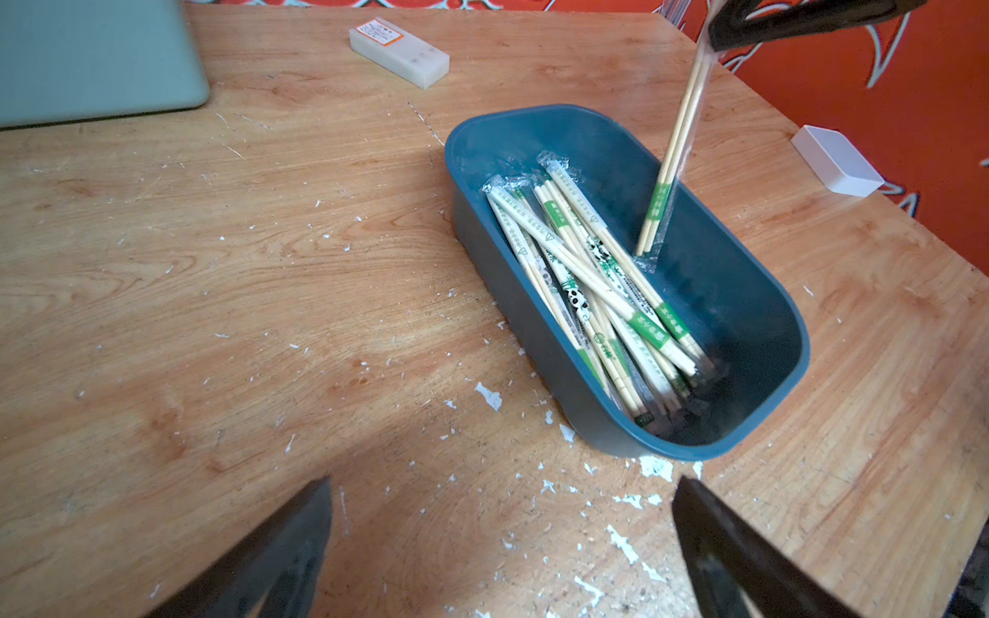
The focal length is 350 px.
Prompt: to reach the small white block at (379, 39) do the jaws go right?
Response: no

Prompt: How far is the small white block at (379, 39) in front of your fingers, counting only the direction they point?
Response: I'd say 0.383 m.

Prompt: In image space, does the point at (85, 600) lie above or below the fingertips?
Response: In the photo, the point at (85, 600) is below the fingertips.

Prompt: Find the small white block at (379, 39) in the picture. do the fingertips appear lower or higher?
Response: In the picture, the fingertips appear lower than the small white block at (379, 39).

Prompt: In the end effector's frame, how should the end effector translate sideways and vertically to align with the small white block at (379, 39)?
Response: The gripper should go 0.127 m left and 0.153 m up.

